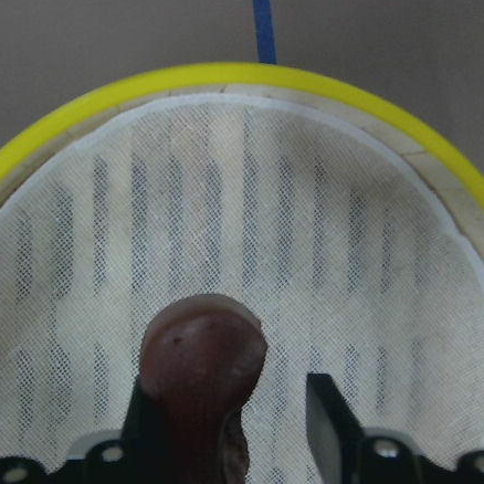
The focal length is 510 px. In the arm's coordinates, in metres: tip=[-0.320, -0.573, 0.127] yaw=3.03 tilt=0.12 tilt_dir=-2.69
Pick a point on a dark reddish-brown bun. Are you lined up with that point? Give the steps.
Dark reddish-brown bun: at (203, 357)
Spot straight below the gripper: (232, 403)
Error right in the picture ~ -0.012 m
Error up in the picture ~ 0.023 m
Picture right, in the arm's axes = (cos(yaw), sin(yaw)) = (cos(3.03), sin(3.03)) = (-0.994, 0.111)
Picture up, in the arm's axes = (-sin(yaw), cos(yaw)) = (-0.111, -0.994)
Move = error right * picture right + error up * picture up = -0.012 * (-0.994, 0.111) + 0.023 * (-0.111, -0.994) = (0.009, -0.024) m
Goal = tip + move = (-0.320, -0.573) + (0.009, -0.024) = (-0.311, -0.597) m
Distance to move = sqrt(0.009**2 + (-0.024)**2) = 0.026 m
Lined up (within 0.02 m)? 0.026 >= 0.02, so no
